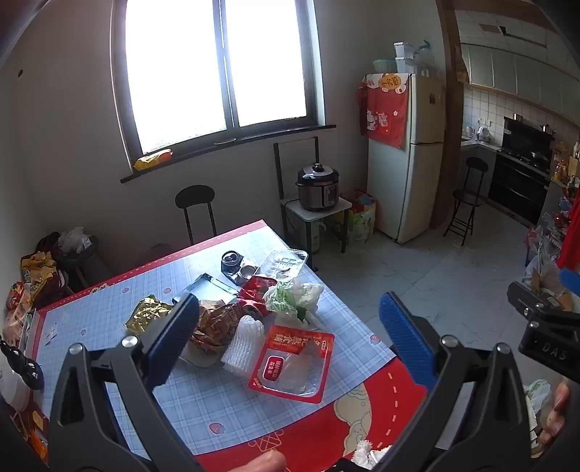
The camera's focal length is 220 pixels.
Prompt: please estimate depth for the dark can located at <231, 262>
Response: 0.614 m.

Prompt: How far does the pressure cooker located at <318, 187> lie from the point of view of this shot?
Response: 1.345 m.

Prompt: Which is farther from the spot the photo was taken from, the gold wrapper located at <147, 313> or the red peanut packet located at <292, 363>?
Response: The gold wrapper.

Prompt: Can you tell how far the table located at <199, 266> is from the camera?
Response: 0.650 m.

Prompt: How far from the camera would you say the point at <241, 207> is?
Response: 1.578 m.

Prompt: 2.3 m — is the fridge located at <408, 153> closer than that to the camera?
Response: Yep.

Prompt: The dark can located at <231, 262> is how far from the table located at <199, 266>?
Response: 0.124 m.

